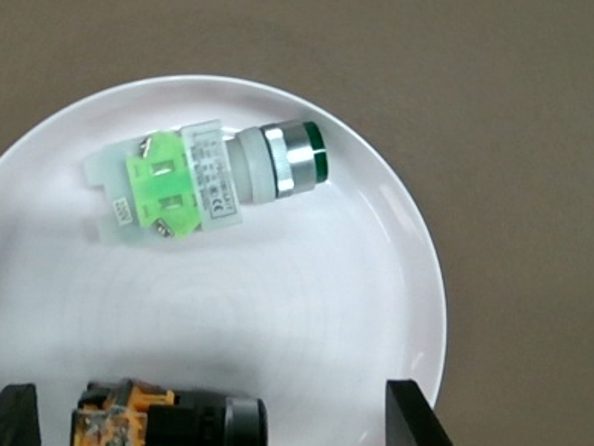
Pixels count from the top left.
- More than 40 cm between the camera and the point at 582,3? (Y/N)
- N
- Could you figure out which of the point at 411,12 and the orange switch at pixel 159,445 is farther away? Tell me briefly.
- I think the point at 411,12.
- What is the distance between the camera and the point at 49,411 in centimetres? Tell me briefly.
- Somewhere near 21.6 cm.
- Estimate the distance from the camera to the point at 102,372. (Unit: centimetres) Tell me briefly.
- It's 22.0 cm away.
